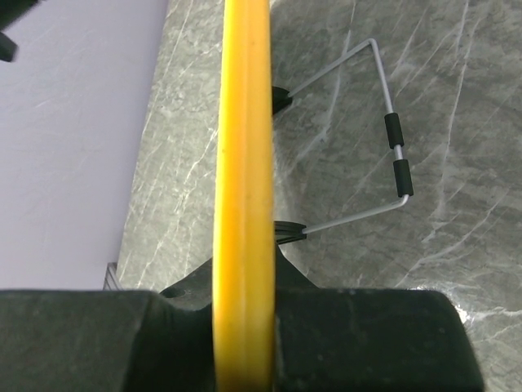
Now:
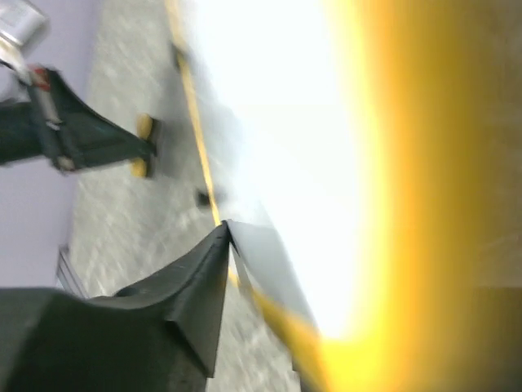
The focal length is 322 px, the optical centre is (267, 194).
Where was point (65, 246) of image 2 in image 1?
[113, 263]
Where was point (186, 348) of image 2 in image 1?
on the gripper
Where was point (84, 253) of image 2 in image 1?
[132, 272]
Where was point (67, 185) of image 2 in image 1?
[118, 208]
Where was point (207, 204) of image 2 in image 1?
hidden
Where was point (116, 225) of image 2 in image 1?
[165, 251]
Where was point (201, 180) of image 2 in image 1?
hidden
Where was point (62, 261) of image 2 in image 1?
[109, 277]
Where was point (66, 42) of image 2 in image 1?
[127, 83]
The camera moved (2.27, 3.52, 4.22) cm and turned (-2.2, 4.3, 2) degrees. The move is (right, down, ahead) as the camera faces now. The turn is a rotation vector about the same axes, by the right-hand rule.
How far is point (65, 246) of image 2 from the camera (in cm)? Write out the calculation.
In image 1: (113, 263)
Lens distortion: small
Without the rotation = (113, 263) rotated by (2.2, -4.3, -2) degrees = (86, 259)
Parallax in x = 86 - 65 = 21 px
Pixels from centre = 86 - 267 = -181 px
Depth = (focal length · move right - pixels from centre · move ahead) / parallax = (322 · 2.27 - (-181) · 4.22) / 21 = (730.94 - (-763.82)) / 21 = 1494.76 / 21 = 71.2 cm
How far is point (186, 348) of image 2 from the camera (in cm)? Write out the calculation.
In image 1: it moves with the camera, so can't triangulate
Estimated depth ≈ 7.7 cm
